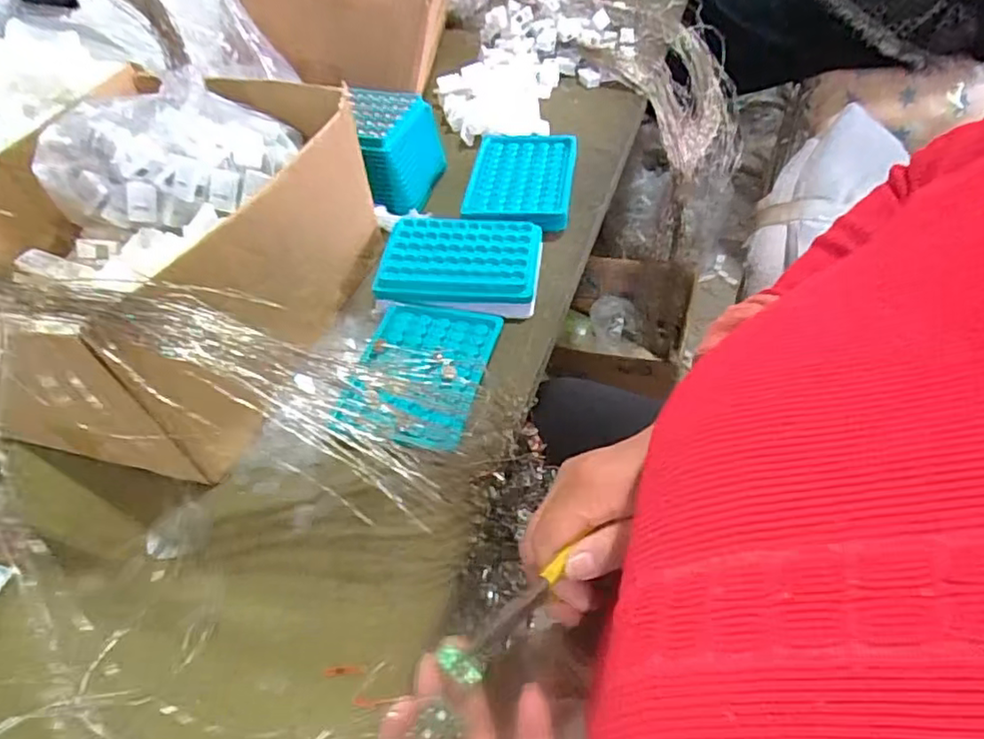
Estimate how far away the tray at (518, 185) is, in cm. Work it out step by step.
Edge pixels: (466, 185), (573, 185)
Actual size ≈ 10.3 cm
Apparent size = 573 - 466 = 107 px
Focal length ≈ 640 px
Depth = focal length * actual size / apparent size = 640 * 10.3 / 107 = 61.6 cm
